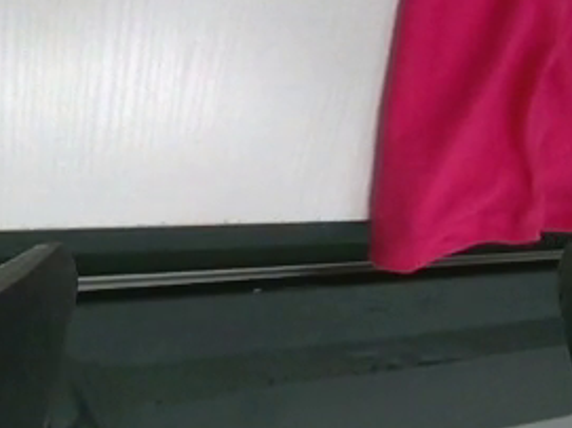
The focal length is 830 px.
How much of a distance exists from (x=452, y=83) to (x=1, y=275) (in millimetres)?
302

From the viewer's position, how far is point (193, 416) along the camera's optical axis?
1.452 feet

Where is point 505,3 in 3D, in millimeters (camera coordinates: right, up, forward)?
(103, 99, 379)

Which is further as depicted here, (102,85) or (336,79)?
(336,79)

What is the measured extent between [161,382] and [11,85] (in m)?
0.174

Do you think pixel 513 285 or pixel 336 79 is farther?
pixel 513 285

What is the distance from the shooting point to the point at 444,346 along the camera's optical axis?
503 mm

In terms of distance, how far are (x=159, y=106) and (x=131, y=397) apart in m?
0.154

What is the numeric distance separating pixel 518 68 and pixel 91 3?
20.7cm

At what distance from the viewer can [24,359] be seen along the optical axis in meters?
0.129

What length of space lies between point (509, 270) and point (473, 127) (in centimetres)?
12.8

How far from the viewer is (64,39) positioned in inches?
12.47

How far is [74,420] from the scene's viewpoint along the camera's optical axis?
40.9 centimetres

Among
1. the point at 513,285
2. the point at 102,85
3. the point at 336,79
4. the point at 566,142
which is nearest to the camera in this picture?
the point at 102,85

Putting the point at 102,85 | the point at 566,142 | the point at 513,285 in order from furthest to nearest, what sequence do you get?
1. the point at 513,285
2. the point at 566,142
3. the point at 102,85

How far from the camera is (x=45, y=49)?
12.43 inches

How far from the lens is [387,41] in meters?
0.377

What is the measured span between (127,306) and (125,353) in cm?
2.6

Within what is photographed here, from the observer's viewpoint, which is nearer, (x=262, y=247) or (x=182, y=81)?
(x=182, y=81)

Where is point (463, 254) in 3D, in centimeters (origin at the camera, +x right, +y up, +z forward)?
(10.4, -2.3, 48.1)

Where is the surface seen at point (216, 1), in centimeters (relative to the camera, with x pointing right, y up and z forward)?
(-2.8, 8.7, 33.3)

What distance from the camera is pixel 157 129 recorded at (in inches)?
13.89

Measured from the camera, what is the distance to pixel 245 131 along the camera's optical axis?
0.372 m
